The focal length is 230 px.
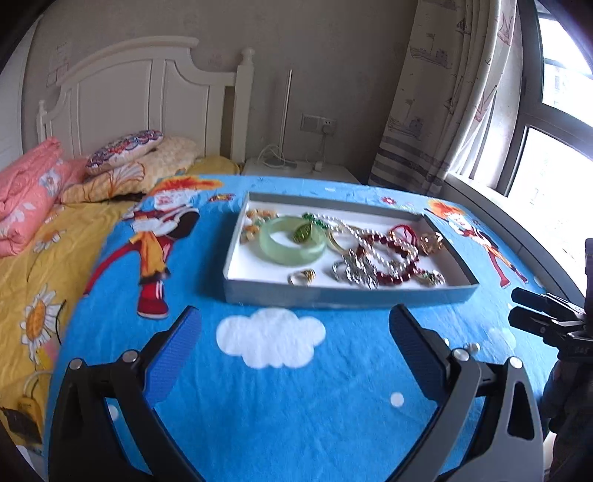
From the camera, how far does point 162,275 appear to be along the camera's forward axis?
20.5cm

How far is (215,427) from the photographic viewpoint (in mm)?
107

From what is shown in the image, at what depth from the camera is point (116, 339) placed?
137 mm

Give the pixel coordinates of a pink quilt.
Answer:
[26, 193]

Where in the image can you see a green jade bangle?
(292, 241)

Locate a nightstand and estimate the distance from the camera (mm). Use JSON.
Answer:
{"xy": [297, 171], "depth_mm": 960}

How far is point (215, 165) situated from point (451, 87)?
3.348 feet

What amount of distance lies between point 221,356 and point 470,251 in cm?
43.3

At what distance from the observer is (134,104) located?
77.1 centimetres

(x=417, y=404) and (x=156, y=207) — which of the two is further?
(x=156, y=207)

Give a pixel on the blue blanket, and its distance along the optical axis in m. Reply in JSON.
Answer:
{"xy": [282, 408], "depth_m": 0.127}

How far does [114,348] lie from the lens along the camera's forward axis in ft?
0.426

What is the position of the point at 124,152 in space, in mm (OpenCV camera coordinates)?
(-626, -335, 616)

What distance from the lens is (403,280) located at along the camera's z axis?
0.236m

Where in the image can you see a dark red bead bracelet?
(397,274)

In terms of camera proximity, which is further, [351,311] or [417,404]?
[351,311]

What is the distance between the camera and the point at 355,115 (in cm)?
101.1

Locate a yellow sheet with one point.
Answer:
[41, 267]

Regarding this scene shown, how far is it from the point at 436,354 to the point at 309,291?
128 millimetres

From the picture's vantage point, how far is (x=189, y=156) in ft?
2.769

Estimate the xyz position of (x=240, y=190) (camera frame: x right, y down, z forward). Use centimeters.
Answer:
(-9.6, -9.2, 38.3)

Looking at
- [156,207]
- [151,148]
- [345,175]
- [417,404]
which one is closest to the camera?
[417,404]

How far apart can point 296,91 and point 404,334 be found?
112.6cm
